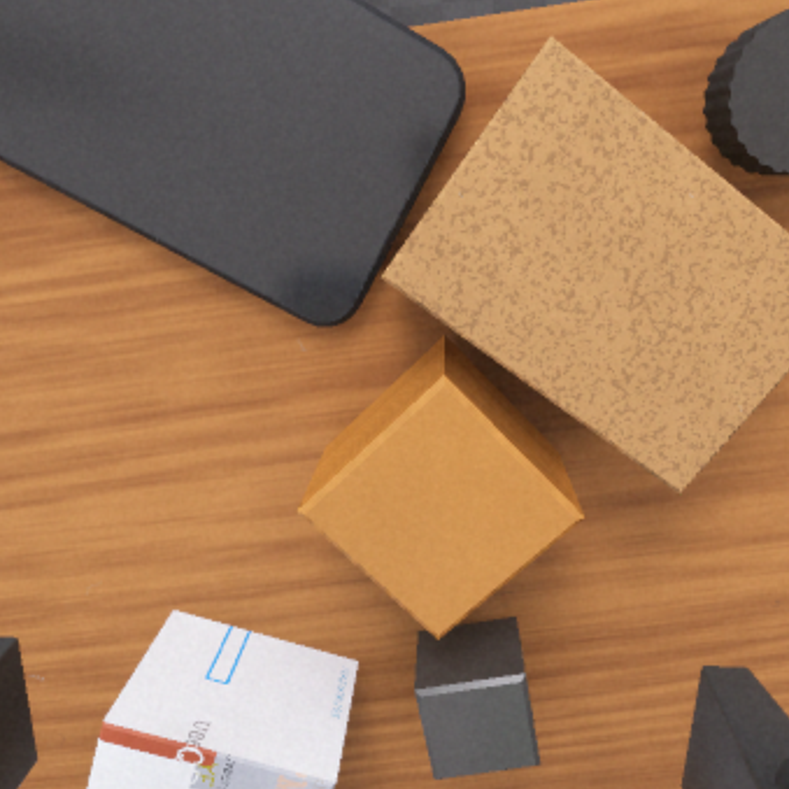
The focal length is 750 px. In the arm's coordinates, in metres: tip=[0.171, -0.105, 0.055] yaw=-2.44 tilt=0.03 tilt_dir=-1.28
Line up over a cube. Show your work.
Cube: pixel (441, 489)
Where the gripper would land: (394, 504)
Offset right in the image ≈ 0.010 m
Offset up in the image ≈ 0.004 m
Image right, in the arm's axes = (cos(yaw), sin(yaw)) = (cos(-2.44), sin(-2.44)) = (-0.764, -0.645)
Image up, in the arm's axes = (-sin(yaw), cos(yaw)) = (0.645, -0.764)
Move = offset right × image right + offset up × image up = 0.010 × (-0.764, -0.645) + 0.004 × (0.645, -0.764) = (-0.005, -0.010) m
New position = tip + move = (0.171, -0.105) + (-0.005, -0.010) = (0.166, -0.115) m
Distance to move = √((-0.005)² + (-0.010)²) = 0.011 m
Lined up before moving (within 0.02 m)? 0.011 < 0.02, so yes
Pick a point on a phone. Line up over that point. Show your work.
Phone: pixel (178, 101)
Where the gripper would land: (394, 504)
Offset right in the image ≈ -0.055 m
Offset up in the image ≈ 0.083 m
Image right, in the arm's axes = (cos(yaw), sin(yaw)) = (cos(-2.44), sin(-2.44)) = (-0.764, -0.645)
Image up, in the arm's axes = (-sin(yaw), cos(yaw)) = (0.645, -0.764)
Move = offset right × image right + offset up × image up = -0.055 × (-0.764, -0.645) + 0.083 × (0.645, -0.764) = (0.096, -0.028) m
New position = tip + move = (0.171, -0.105) + (0.096, -0.028) = (0.267, -0.133) m
Distance to move = √(0.096² + (-0.028)²) = 0.100 m
Lined up before moving (within 0.02 m)? 0.100 ≥ 0.02, so no
